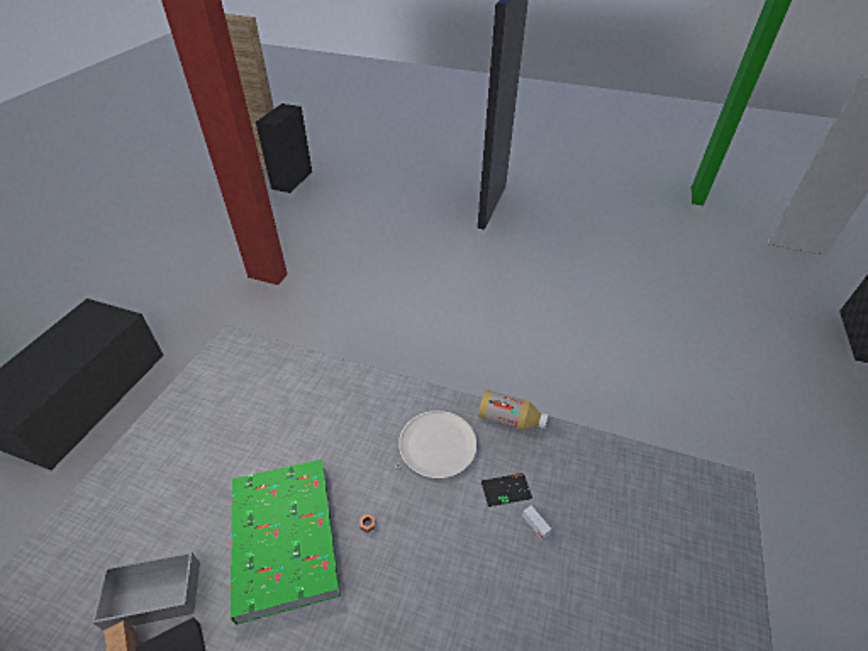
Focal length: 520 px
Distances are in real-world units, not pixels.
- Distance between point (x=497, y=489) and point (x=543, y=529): 11.4 centimeters
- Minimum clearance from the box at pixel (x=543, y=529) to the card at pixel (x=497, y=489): 2.1 centimeters
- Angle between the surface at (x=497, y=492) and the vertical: 90 deg
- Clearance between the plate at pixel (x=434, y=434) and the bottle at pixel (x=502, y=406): 2.6 centimeters
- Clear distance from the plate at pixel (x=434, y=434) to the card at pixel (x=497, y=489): 3.7 centimeters
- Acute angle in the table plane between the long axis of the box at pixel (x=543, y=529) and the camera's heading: 35 deg
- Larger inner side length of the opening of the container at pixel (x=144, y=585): 12.5 centimeters
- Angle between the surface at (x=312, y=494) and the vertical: 90 deg
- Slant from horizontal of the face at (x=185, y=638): 32 deg
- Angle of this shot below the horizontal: 45 deg
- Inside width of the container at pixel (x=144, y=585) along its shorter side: 7.5 centimeters
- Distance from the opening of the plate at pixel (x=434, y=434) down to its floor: 0.9 centimeters
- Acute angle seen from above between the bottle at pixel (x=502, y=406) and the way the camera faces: 71 deg
